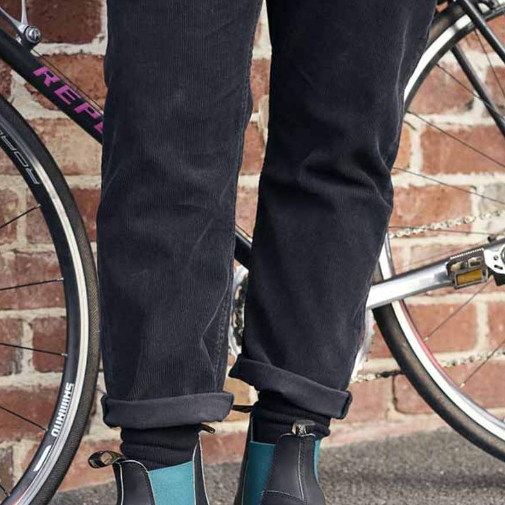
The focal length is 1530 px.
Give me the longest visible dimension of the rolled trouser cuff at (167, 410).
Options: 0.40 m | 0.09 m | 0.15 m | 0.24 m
0.15 m
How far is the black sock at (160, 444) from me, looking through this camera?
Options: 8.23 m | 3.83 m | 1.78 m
1.78 m
